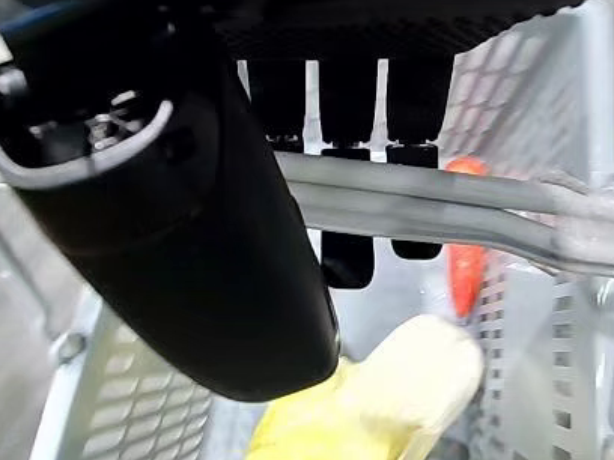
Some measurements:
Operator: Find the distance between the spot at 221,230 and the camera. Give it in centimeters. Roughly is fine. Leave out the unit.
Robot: 6
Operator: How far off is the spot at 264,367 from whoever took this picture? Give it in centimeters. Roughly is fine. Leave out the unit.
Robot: 8
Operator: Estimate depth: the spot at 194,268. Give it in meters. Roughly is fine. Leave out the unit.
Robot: 0.06
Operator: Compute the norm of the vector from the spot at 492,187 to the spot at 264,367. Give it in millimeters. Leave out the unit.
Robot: 65
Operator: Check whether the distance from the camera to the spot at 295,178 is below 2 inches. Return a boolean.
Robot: false
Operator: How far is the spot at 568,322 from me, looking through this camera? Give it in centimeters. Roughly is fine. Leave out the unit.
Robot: 22
